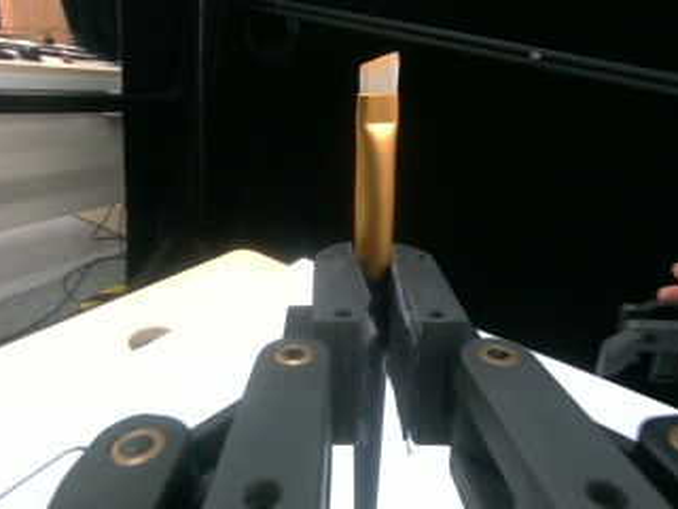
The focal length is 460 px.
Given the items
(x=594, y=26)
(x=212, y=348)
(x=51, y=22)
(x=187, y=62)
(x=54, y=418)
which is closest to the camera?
(x=54, y=418)

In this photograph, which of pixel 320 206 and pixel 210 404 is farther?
pixel 320 206

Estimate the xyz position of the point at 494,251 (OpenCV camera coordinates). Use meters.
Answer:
(0.388, -0.008, 1.160)

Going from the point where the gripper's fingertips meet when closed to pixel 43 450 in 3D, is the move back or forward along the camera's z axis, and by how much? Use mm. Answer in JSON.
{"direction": "forward", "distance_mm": 179}

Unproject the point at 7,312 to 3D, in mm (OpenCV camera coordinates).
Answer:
(-1105, 194, 1492)

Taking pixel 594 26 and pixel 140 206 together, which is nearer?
pixel 594 26

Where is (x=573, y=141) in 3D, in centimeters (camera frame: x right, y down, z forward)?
(52.0, -25.2, 103.1)

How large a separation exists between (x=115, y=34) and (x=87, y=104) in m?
0.916

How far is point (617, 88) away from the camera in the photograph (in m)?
0.975

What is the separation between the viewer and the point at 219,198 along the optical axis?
4.989 ft

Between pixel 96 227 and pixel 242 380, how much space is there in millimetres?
1855

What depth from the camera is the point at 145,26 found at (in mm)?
1160

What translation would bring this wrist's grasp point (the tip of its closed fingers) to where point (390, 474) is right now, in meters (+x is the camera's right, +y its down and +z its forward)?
(0.032, 0.154, 0.225)

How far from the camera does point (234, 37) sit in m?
1.342

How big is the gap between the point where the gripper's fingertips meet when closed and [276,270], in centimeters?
53.4

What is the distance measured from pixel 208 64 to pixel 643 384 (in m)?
1.344

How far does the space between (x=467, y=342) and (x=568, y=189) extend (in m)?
1.113

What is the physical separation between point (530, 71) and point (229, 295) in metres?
0.873

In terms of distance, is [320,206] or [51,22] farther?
[51,22]

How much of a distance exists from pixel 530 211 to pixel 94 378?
3.300 ft

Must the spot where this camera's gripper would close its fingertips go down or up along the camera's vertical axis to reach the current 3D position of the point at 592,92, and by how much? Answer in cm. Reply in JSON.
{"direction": "up", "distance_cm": 35.6}

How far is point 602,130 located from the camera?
3.289 feet

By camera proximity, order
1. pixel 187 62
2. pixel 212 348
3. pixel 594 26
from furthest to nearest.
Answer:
pixel 187 62 → pixel 594 26 → pixel 212 348

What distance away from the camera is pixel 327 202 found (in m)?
1.362

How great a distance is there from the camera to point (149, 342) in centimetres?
44.4

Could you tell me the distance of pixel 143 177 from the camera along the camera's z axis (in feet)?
4.307

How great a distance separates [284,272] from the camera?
0.594m
